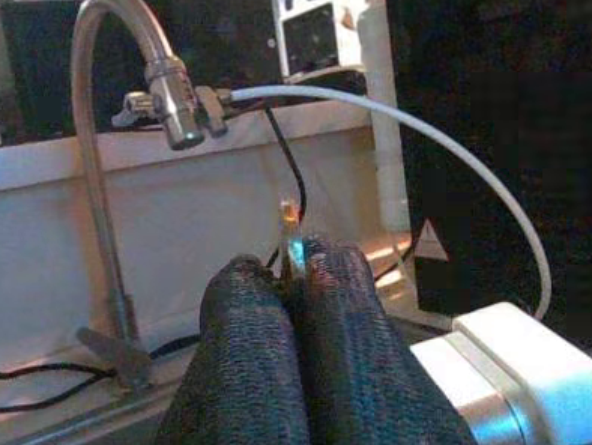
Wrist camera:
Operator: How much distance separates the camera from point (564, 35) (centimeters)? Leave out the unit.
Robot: 45.6
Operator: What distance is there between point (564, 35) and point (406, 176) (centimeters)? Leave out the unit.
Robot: 19.3
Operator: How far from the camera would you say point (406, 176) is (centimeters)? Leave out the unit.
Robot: 60.3
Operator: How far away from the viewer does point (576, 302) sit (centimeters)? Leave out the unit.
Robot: 49.8
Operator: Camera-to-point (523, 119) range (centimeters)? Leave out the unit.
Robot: 49.6
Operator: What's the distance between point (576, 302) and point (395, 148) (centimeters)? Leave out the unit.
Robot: 21.2
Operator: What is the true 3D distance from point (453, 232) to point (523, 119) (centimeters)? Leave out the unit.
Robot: 12.7
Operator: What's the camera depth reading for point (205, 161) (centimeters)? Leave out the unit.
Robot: 60.8
